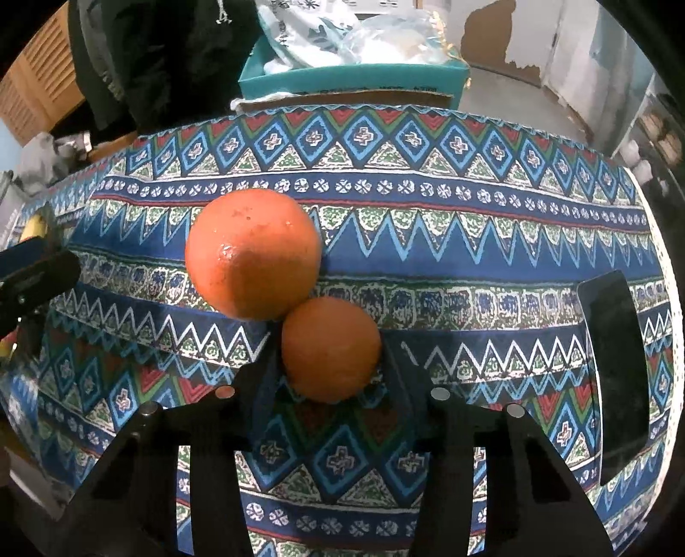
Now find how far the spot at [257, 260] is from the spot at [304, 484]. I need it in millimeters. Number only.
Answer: 114
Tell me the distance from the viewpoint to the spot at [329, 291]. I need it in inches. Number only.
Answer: 5.8
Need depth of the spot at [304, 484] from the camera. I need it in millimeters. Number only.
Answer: 104
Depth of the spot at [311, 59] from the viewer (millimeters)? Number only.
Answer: 314
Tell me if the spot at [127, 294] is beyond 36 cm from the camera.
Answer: Nope.
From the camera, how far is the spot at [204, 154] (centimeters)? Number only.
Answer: 18.7
